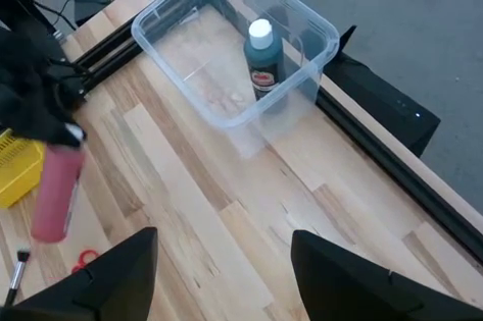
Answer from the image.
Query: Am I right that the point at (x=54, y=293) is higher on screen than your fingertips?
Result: no
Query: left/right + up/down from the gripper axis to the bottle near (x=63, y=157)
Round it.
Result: left 17 cm and down 5 cm
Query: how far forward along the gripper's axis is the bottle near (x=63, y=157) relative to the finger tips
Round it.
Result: 29 cm
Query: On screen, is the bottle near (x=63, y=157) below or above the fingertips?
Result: above
